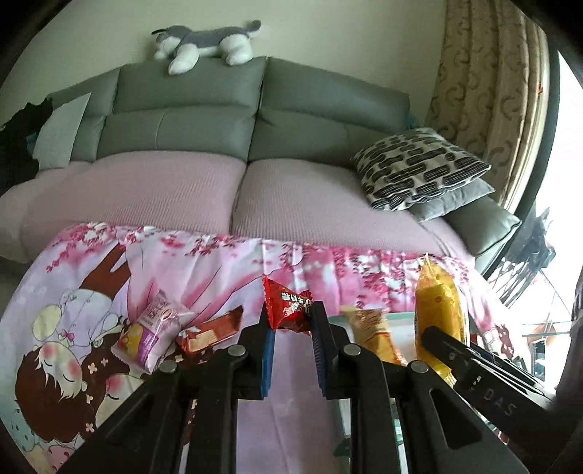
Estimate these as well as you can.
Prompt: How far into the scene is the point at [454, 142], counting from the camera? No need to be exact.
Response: approx. 96 centimeters

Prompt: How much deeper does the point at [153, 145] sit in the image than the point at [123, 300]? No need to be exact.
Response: approx. 50 centimeters

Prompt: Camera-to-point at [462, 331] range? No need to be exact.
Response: approx. 13 centimeters

